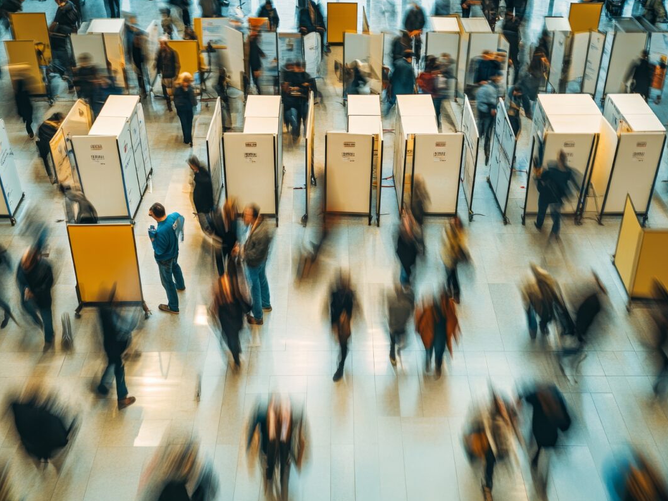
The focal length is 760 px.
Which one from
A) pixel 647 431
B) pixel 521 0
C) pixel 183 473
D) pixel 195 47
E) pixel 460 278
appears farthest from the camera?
pixel 521 0

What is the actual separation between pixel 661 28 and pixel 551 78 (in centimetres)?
450

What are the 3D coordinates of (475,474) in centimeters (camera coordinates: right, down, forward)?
(158, 251, 847)

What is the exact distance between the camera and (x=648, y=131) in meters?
12.3

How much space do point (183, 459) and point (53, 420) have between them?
144 cm

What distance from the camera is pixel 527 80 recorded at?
14.5 meters

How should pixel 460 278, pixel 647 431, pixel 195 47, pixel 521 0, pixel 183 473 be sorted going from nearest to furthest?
pixel 183 473
pixel 647 431
pixel 460 278
pixel 195 47
pixel 521 0

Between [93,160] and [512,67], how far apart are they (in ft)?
33.2

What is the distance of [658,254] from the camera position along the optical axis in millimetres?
10394

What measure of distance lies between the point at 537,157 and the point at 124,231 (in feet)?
21.5

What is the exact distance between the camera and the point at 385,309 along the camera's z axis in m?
10.8

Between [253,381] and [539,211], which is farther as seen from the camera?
[539,211]

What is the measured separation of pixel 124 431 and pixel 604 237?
806 centimetres

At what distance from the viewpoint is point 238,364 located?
9.97m

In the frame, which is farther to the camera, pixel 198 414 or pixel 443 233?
pixel 443 233

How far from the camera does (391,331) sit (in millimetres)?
9195

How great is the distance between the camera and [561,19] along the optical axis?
18081mm

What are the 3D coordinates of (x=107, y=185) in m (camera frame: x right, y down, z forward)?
(-3.74, -1.07, 12.57)

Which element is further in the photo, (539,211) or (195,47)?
(195,47)

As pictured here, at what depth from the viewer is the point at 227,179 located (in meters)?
12.6

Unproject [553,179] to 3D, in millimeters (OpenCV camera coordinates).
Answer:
(3396, -1093, 11735)

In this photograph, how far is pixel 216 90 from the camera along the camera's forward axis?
17206 millimetres

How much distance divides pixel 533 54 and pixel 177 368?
425 inches
